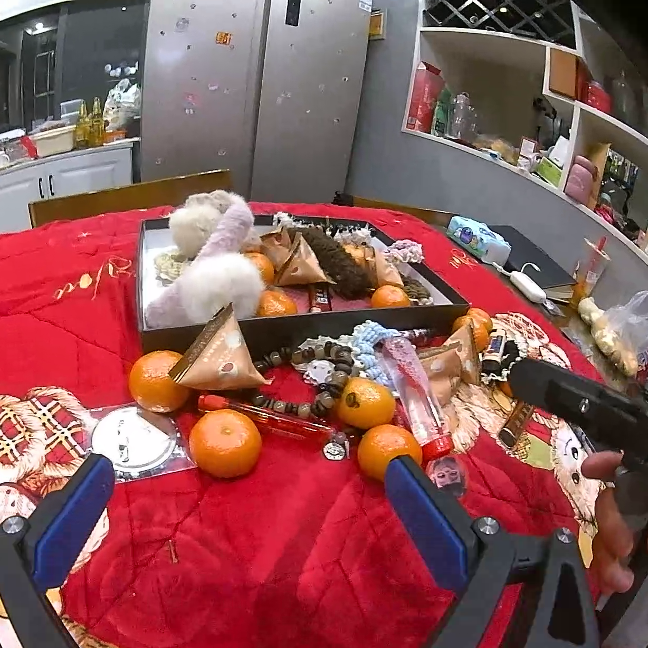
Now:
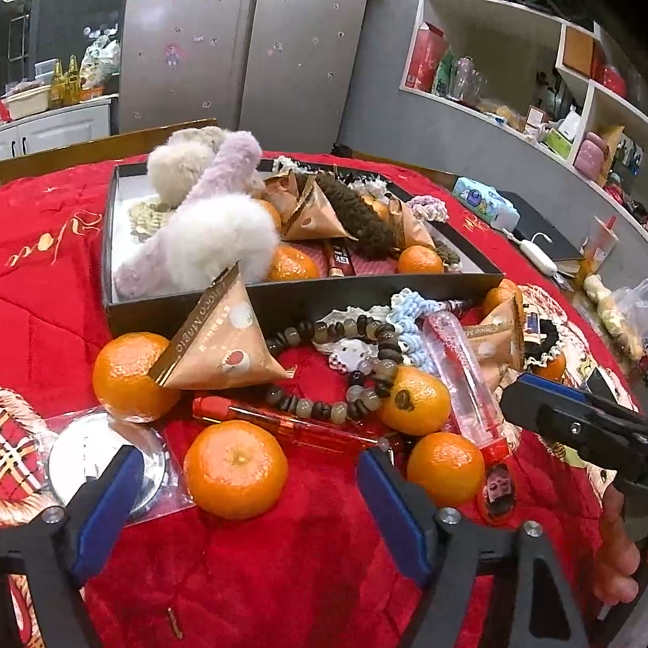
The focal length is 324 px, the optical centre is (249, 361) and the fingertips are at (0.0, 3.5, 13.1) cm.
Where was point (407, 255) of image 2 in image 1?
[378, 294]
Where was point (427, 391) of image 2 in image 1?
[372, 394]
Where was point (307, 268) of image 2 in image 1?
[287, 307]
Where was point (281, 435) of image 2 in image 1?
[260, 423]
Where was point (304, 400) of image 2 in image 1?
[280, 401]
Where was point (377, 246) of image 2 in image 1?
[353, 287]
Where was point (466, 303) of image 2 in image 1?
[431, 331]
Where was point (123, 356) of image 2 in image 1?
[151, 364]
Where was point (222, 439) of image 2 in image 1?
[216, 419]
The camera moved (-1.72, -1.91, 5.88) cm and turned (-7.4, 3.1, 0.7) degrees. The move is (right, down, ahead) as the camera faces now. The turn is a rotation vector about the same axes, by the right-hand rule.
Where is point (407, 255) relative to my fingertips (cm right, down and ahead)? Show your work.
In image 1: (378, 294)
Lens distortion: too large to triangulate
Depth ~ 21.6 cm
Right of the camera ~ 12.0 cm
Down from the camera ~ -8.1 cm
Offset = (right, down, depth) - fingertips = (12.0, -8.1, 21.6) - (0.0, 3.5, 13.1) = (12.0, -11.6, 8.5) cm
Is that point where the fingertips would close? no
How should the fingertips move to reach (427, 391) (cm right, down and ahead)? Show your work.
In image 1: (372, 394)
Lens distortion: too large to triangulate
Depth ~ 12.9 cm
Right of the camera ~ 8.0 cm
Down from the camera ~ 1.3 cm
Offset = (right, down, depth) - fingertips = (8.0, 1.3, 12.9) - (0.0, 3.5, 13.1) = (8.0, -2.2, -0.2) cm
Is that point where the fingertips would close? no
